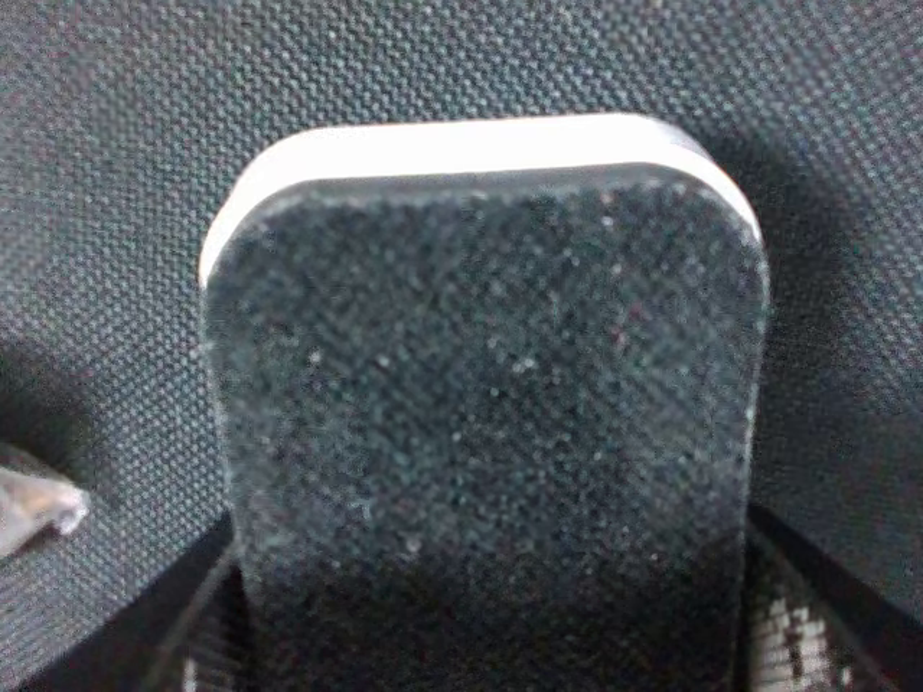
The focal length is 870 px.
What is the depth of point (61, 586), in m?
0.164
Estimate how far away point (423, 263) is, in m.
0.085
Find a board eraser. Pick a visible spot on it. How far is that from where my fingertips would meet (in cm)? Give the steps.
Where the fingertips would meet: pixel (492, 575), depth ≈ 12.0 cm
Board eraser: pixel (482, 330), depth ≈ 8.8 cm
Ahead = object depth − fingertip depth = 8.8 − 12.0 = -3.2 cm
Right of the fingertips ≈ -0.2 cm
Down from the fingertips ≈ -3.3 cm
Straight-line distance = √(ahead² + right² + down²) = √((-3.2)² + (-0.2)² + (-3.3)²) = 4.6 cm
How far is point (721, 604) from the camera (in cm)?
10.1
